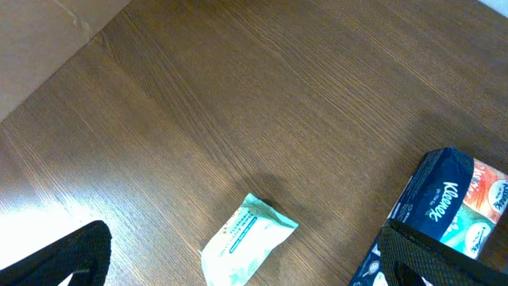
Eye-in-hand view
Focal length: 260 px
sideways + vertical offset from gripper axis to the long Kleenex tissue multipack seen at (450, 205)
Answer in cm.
Shift 19.9 cm right and 9.7 cm down.
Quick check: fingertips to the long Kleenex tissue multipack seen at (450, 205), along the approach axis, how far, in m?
About 0.134 m.
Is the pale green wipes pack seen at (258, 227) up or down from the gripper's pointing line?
Go down.
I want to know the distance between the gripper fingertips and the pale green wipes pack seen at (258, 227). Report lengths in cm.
Looks like 20.2 cm.
